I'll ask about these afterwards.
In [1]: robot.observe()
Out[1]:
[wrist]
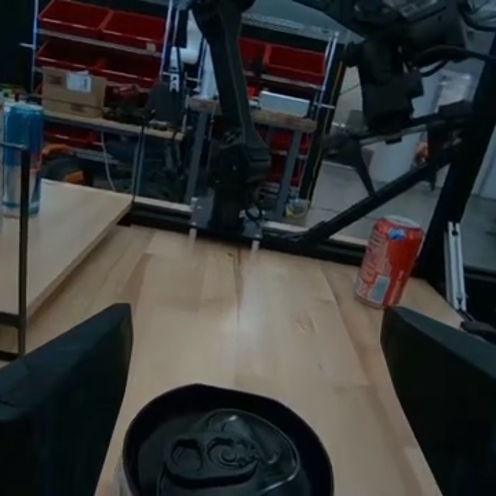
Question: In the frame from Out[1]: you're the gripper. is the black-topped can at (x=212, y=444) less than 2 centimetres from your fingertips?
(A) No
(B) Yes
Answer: (A)

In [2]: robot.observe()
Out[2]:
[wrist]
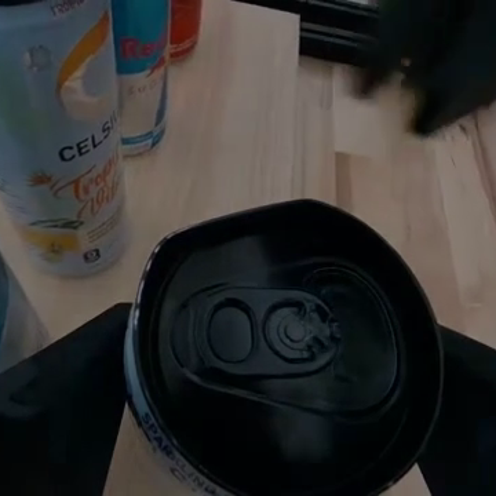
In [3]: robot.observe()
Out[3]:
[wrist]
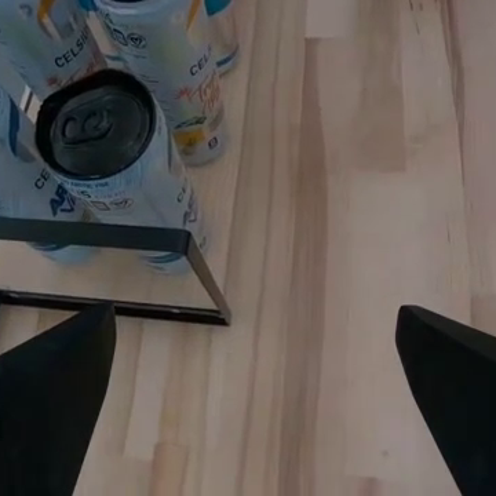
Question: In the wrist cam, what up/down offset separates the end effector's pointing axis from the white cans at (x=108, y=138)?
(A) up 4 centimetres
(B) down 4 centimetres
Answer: (A)

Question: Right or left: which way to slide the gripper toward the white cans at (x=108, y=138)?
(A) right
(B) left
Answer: (B)

